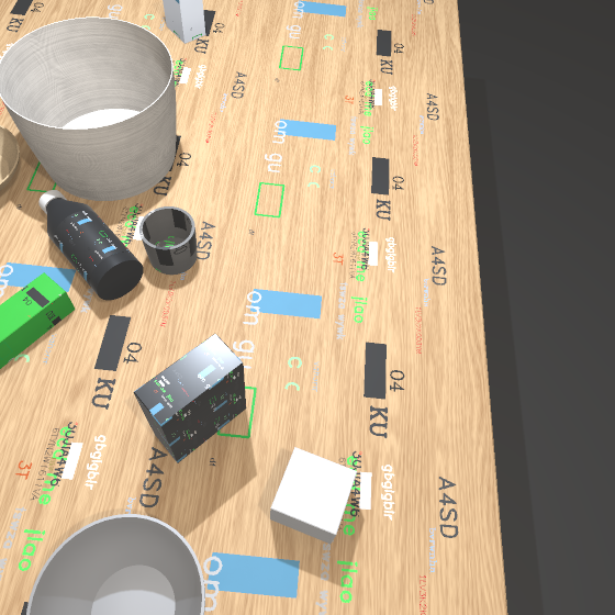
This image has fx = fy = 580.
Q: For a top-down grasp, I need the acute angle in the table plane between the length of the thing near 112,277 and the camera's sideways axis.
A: 48°
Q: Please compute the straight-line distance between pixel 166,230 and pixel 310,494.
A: 0.370 m
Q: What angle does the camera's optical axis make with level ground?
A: 59°
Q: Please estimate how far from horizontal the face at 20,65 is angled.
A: 87°
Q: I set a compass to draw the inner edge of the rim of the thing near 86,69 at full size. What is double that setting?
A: 0.198 m
